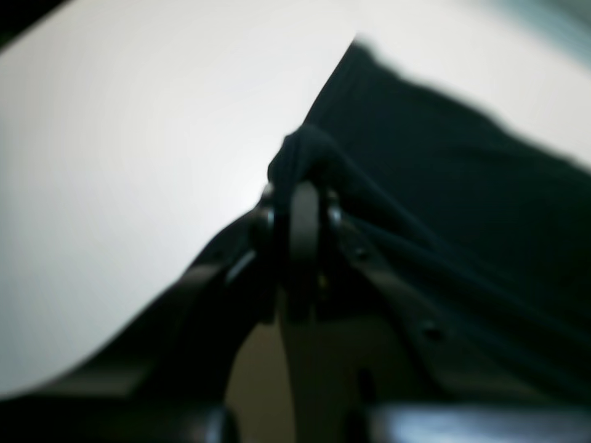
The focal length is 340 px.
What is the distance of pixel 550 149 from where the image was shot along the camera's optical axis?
0.34 m

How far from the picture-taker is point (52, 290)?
0.20m

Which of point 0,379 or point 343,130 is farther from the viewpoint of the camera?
point 343,130

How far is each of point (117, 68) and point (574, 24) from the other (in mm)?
616

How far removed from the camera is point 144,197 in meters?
0.23

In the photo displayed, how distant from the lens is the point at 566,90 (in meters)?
0.41

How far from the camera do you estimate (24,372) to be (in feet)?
0.57

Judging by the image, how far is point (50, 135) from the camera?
244 mm

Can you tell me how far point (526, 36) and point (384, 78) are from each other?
10.24 inches

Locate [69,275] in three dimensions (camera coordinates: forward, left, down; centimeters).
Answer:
(20.2, 13.9, 3.3)

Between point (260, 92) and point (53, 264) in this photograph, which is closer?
point (53, 264)

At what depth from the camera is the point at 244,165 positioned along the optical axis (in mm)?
265

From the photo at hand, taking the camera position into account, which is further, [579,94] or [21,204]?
[579,94]

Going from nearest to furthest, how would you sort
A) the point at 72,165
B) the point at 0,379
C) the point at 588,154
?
the point at 0,379, the point at 72,165, the point at 588,154

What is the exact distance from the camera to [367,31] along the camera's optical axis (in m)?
0.38

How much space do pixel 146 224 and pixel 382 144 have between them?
20.8 cm

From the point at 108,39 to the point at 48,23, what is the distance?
5.3 centimetres

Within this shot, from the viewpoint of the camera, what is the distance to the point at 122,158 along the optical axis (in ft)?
0.81

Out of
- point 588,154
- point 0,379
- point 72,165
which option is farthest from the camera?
point 588,154

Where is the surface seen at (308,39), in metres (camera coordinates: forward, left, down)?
(0.357, -0.014, -0.193)

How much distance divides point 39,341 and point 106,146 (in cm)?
14.0

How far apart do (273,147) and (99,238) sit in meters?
0.15

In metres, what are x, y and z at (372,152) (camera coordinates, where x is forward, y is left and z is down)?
(0.297, -0.068, -0.061)
